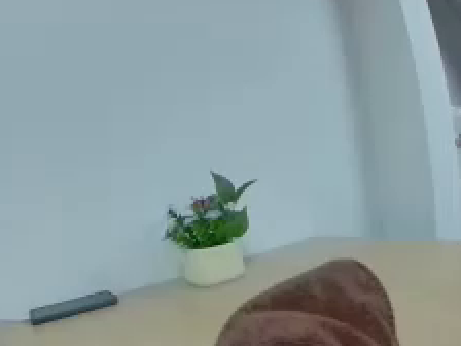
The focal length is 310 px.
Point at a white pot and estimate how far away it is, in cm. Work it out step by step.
Location: (213, 264)
Edge pixels: (181, 271), (244, 257)
Size in the image = sqrt((244 - 181)**2 + (271 - 257)**2) = 65 px
True size ~ 13.3 cm
Depth = focal length * true size / size in the image = 310 * 13.3 / 65 = 63.4 cm
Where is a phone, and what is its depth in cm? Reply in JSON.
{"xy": [73, 305], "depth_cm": 53.2}
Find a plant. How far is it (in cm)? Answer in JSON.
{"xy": [208, 213], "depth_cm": 60.5}
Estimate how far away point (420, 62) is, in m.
1.173
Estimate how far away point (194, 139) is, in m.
0.770
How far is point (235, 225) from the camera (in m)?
0.632
